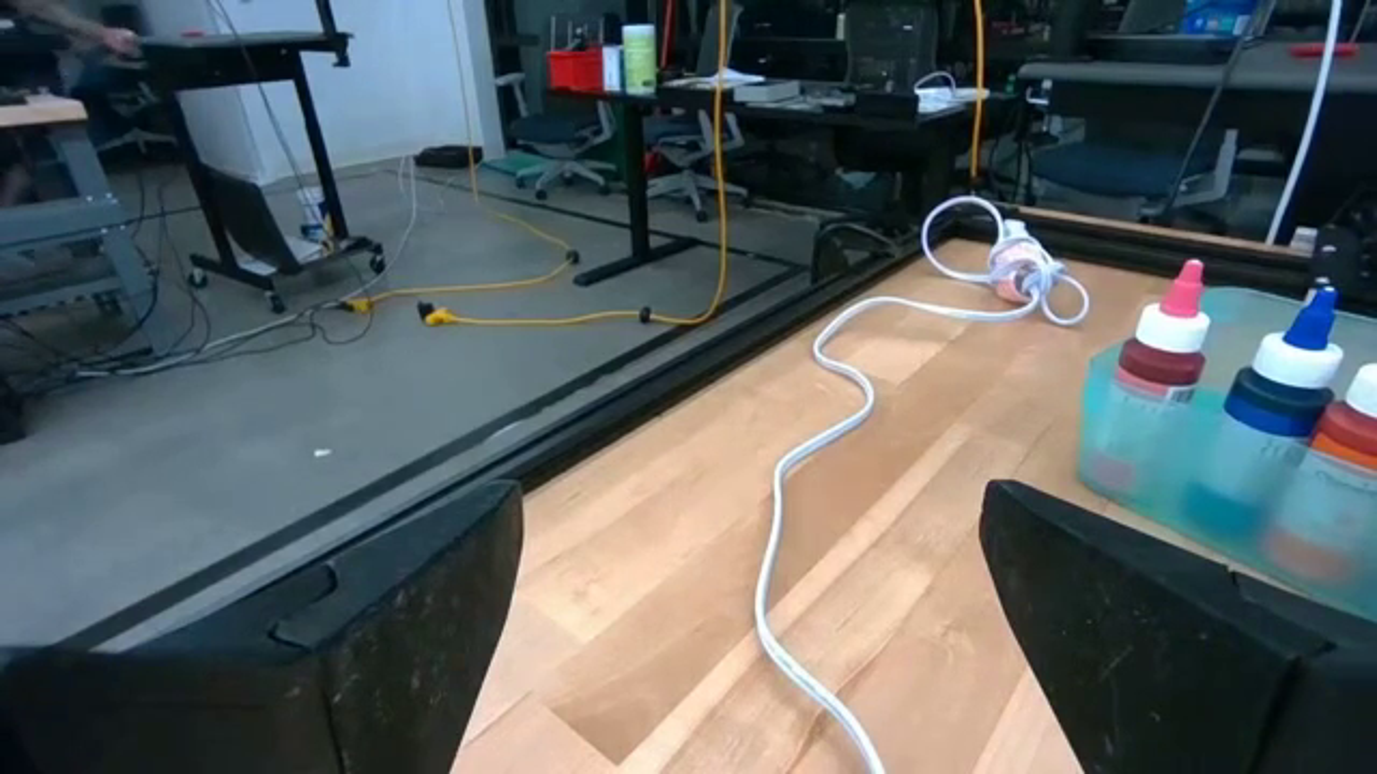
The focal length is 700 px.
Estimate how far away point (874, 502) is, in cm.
36.8
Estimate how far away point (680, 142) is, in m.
3.58
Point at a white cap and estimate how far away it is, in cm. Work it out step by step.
Position in the image: (1173, 334)
Endpoints: (1140, 323), (1205, 336)
Size in pixels = sqrt((1205 - 1140)^2 + (336 - 323)^2) = 66 px
True size ≈ 2.9 cm
Depth = focal length * true size / size in pixels = 700 * 2.9 / 66 = 30.8 cm
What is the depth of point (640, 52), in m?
2.43
